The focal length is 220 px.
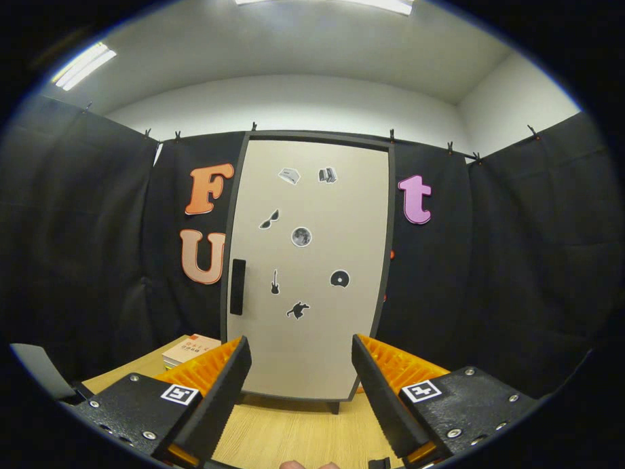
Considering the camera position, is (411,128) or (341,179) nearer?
(341,179)

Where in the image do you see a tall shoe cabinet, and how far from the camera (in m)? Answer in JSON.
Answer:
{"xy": [310, 266], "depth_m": 0.384}

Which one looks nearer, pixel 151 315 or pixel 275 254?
pixel 275 254

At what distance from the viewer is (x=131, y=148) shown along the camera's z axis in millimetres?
860

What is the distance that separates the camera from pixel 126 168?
2.781ft

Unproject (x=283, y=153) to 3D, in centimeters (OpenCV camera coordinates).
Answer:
(-5.4, -18.2, 40.3)

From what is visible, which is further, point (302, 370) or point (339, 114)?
point (339, 114)

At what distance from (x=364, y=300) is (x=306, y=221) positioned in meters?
0.192

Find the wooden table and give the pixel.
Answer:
(287,428)

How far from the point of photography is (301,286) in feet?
1.249

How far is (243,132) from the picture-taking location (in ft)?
3.413

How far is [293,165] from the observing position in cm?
40.0

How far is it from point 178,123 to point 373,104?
1281mm

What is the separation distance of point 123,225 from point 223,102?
1092 mm

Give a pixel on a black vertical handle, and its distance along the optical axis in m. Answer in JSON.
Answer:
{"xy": [237, 286], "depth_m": 0.378}

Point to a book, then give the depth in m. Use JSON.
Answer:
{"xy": [189, 350], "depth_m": 0.609}

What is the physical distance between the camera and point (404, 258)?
96.8 cm

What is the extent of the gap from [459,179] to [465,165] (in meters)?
0.117

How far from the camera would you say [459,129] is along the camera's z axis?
3.618 feet

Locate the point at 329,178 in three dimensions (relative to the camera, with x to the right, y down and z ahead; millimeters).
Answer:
(32, -119, 398)

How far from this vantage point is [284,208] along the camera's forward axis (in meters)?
0.393
